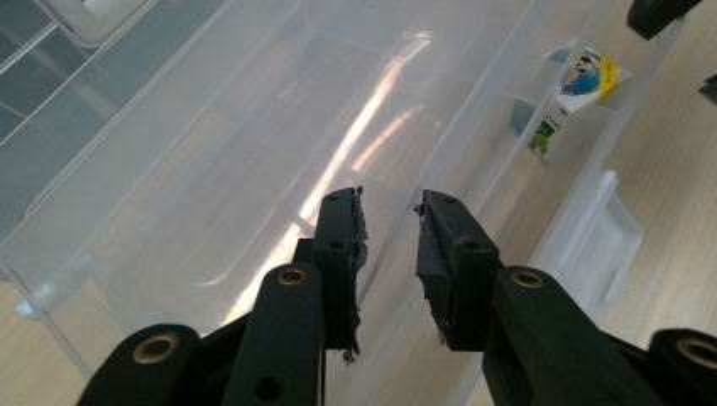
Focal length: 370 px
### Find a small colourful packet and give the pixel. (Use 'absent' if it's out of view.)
(584, 76)

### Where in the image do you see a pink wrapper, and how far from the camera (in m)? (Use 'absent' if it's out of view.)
absent

